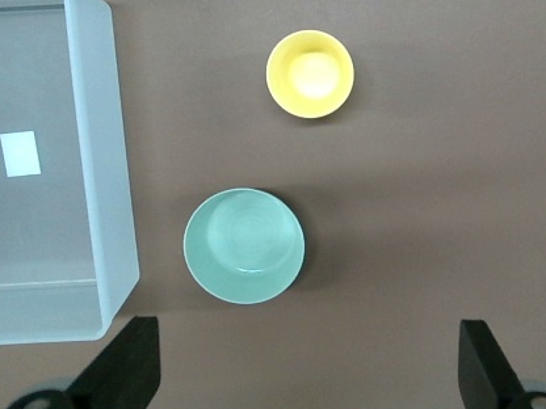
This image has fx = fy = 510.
The bowl has a width of 12 centimeters.
Between the cup at (309, 75) and the bowl at (243, 245), the distance is 20 centimeters.
